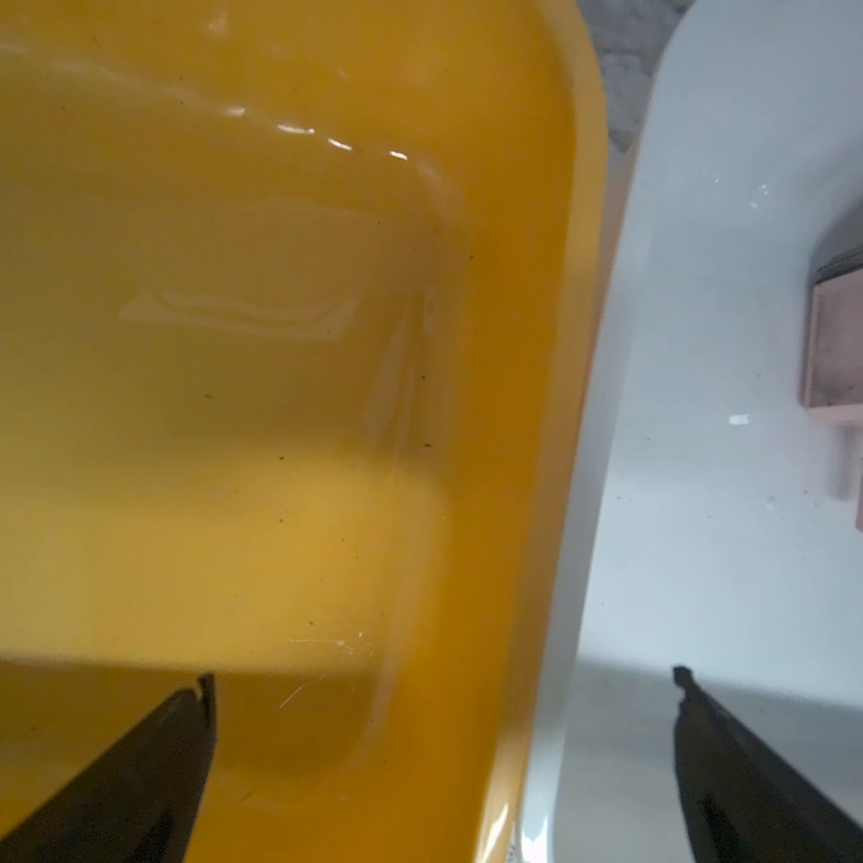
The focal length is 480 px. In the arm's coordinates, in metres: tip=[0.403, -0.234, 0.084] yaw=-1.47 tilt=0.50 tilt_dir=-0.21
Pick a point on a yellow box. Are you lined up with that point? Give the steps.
Yellow box: at (98, 374)
Going straight down, the gripper lands at: (395, 597)
Offset right in the picture: about -0.093 m
Offset up in the picture: about 0.070 m
Picture right, in the arm's axes = (cos(yaw), sin(yaw)) = (cos(-1.47), sin(-1.47)) = (0.101, -0.995)
Picture up, in the arm's axes = (-sin(yaw), cos(yaw)) = (0.995, 0.101)
Move = offset right * picture right + offset up * picture up = -0.093 * (0.101, -0.995) + 0.070 * (0.995, 0.101) = (0.060, 0.100) m
New position = tip + move = (0.403, -0.234) + (0.060, 0.100) = (0.463, -0.134) m
Distance to move = sqrt(0.060^2 + 0.100^2) = 0.117 m
Lined up (within 0.02 m)? 0.117 >= 0.02, so no
